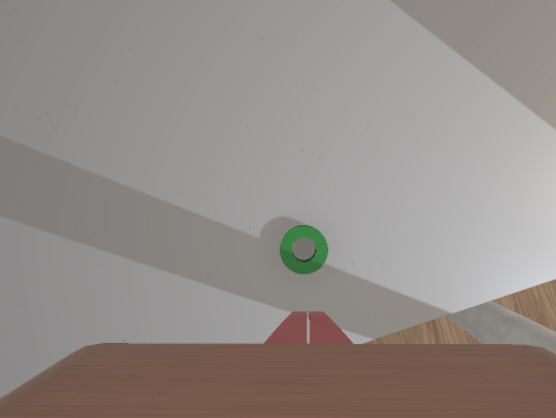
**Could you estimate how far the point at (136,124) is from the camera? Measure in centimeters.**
approx. 46.2 centimeters

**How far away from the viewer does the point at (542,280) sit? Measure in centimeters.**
approx. 42.1 centimeters

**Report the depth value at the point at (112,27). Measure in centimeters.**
approx. 46.5 centimeters

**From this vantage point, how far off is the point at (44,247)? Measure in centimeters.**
approx. 47.2 centimeters

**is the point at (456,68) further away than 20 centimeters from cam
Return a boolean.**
true

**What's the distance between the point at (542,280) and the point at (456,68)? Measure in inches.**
approx. 12.3 inches

